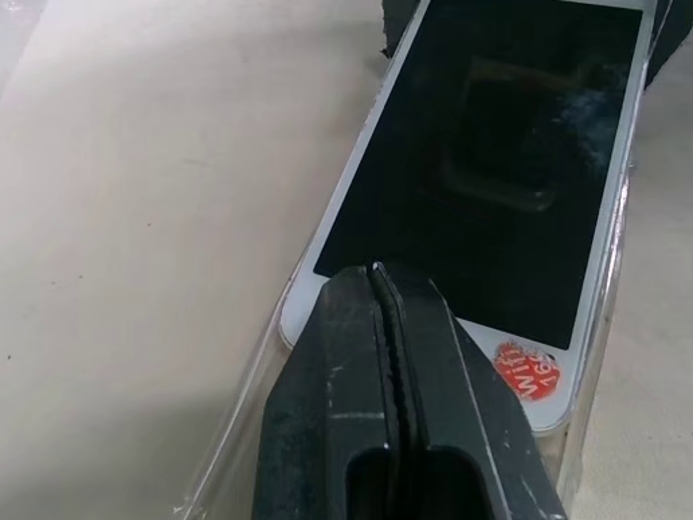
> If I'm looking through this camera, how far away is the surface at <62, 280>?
12.4 cm
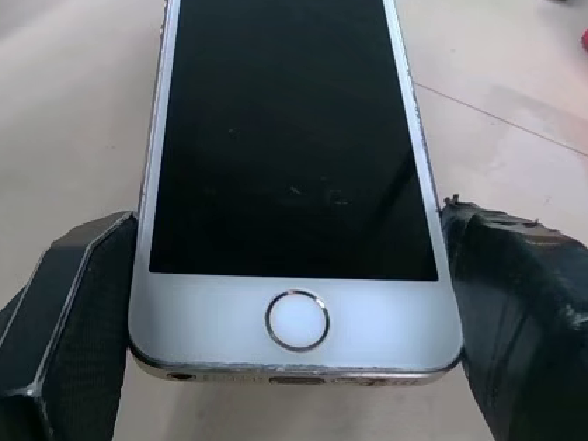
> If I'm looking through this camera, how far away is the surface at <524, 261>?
7.7 cm
